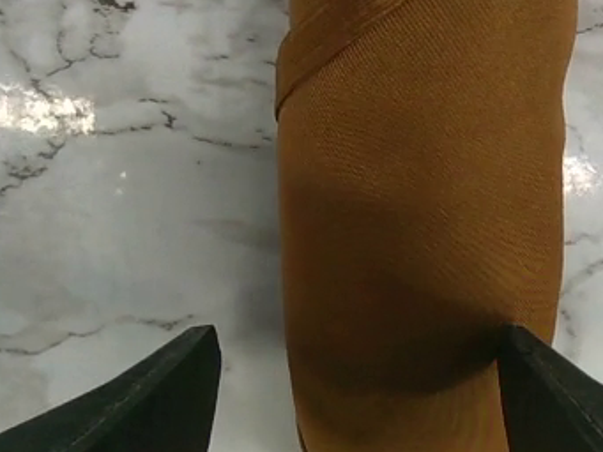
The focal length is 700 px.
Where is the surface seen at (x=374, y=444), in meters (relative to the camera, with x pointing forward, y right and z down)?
(0.147, 0.016, 0.047)

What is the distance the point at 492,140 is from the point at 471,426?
6.7 centimetres

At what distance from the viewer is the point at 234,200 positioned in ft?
0.513

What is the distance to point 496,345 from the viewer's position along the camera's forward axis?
0.462ft

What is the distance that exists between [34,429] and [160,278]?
0.069m

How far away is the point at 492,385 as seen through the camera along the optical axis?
0.147 m

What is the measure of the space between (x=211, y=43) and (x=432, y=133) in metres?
0.051

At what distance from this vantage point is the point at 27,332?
16.7 cm

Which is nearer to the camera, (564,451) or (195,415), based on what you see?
(564,451)

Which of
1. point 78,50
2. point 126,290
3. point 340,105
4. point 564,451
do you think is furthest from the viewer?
point 126,290

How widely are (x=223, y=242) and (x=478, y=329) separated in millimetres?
60

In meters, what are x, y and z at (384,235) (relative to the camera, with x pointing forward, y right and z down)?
(0.125, 0.015, 0.002)

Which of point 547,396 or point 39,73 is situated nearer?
point 547,396

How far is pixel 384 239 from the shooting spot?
0.126 m

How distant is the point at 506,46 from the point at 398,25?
1.9 centimetres

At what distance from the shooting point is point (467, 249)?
0.127m

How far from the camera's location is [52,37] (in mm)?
140

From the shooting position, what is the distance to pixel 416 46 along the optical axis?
0.110 m

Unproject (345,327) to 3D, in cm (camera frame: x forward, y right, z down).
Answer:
(13.6, 0.9, 2.0)

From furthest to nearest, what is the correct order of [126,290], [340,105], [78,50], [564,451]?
1. [126,290]
2. [78,50]
3. [340,105]
4. [564,451]

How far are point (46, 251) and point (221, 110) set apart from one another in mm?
50

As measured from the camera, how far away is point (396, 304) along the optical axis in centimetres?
13.2

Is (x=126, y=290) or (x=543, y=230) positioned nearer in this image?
(x=543, y=230)
